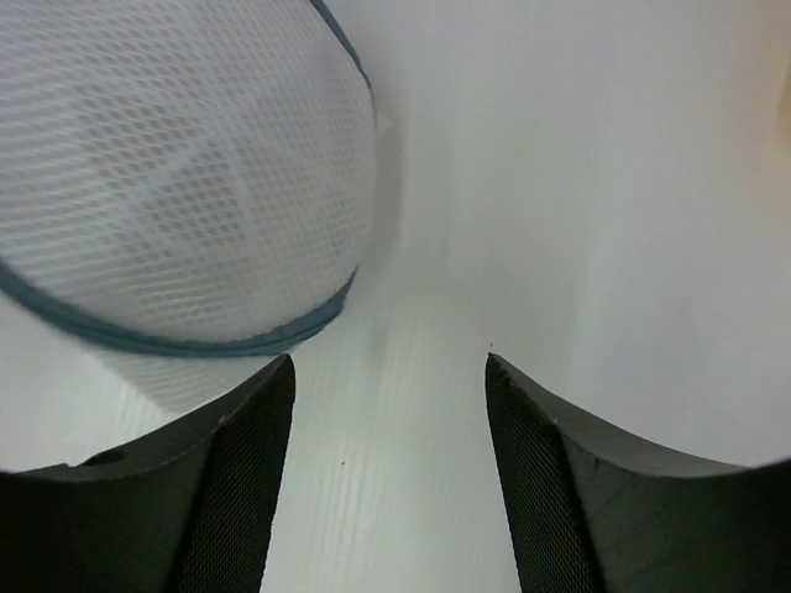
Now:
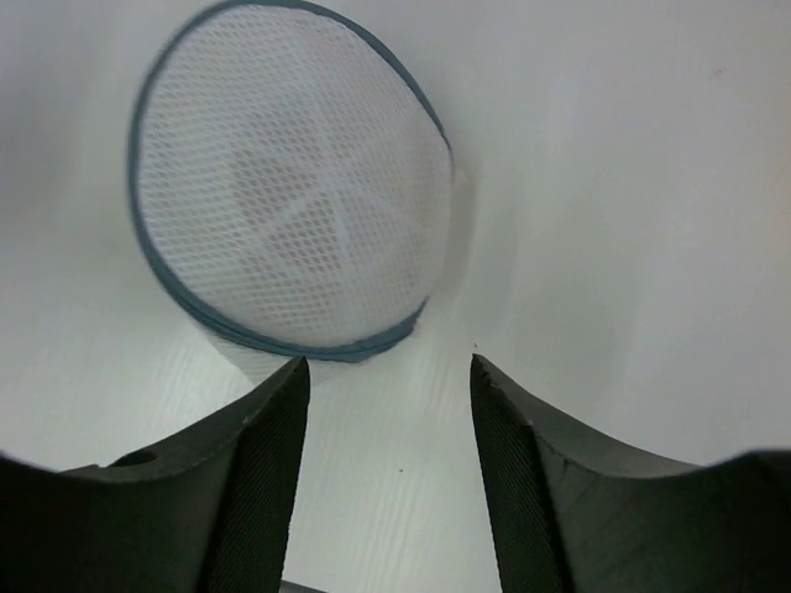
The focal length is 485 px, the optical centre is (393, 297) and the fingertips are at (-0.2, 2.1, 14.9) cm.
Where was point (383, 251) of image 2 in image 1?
[299, 214]
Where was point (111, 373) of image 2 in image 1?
out of view
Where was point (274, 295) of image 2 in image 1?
[159, 282]
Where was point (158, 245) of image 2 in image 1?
out of view
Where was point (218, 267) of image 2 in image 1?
[71, 250]
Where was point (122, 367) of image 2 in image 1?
out of view
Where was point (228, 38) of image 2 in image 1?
out of view
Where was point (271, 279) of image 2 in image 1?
[151, 261]
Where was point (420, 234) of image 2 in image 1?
[343, 191]
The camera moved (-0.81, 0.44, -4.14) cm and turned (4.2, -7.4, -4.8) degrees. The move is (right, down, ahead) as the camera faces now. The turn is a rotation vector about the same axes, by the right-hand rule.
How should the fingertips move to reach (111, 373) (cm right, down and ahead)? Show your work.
Match in image 1: out of view, so can't triangulate
Depth ≈ 31.6 cm
Right of the camera ≈ -18.6 cm
Down from the camera ≈ 5.0 cm
Offset = (right, down, depth) − fingertips = (-18.6, 5.0, 31.6) − (-0.2, 2.1, 14.9) = (-18.4, 2.9, 16.7) cm
If I closed now, would that point be between the fingertips? no
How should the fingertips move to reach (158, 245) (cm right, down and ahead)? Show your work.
Match in image 1: out of view, so can't triangulate
Depth ≈ 18.6 cm
Right of the camera = (x − centre x) × depth ÷ focal length = (158 − 393) × 18.6 ÷ 485 = -9.0 cm
Down from the camera = (y − centre y) × depth ÷ focal length = (245 − 297) × 18.6 ÷ 485 = -2.0 cm
Offset = (right, down, depth) − fingertips = (-9.0, -2.0, 18.6) − (-0.2, 2.1, 14.9) = (-8.8, -4.1, 3.7) cm
If I closed now, would that point be between the fingertips? no
